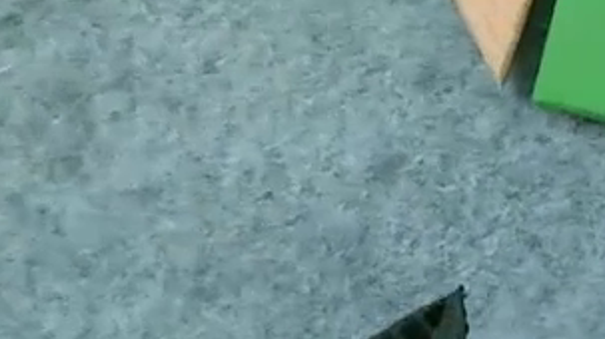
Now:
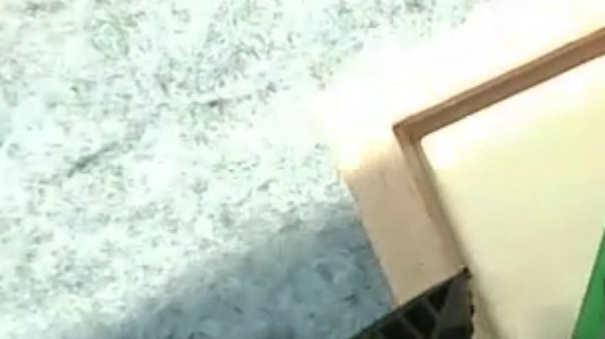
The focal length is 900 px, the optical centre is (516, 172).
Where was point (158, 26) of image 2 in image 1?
out of view
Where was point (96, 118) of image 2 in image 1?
out of view
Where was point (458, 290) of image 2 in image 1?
on the gripper
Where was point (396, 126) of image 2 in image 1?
out of view
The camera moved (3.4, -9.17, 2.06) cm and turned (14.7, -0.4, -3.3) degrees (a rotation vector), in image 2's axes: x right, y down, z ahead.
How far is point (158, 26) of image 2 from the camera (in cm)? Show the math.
Match in image 1: out of view, so can't triangulate
Depth by eye ≈ 15.2 cm
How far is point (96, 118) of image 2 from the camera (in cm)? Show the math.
Match in image 1: out of view, so can't triangulate
Depth by eye ≈ 15.4 cm
